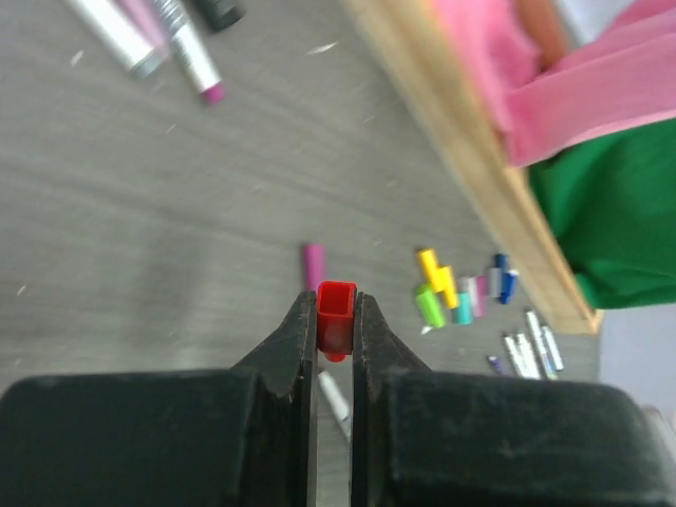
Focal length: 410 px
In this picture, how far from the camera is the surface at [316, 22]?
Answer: approximately 28.7 cm
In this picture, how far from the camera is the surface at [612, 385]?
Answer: approximately 3.4 cm
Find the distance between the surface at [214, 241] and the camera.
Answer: approximately 23.3 cm
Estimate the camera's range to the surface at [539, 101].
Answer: approximately 33.7 cm
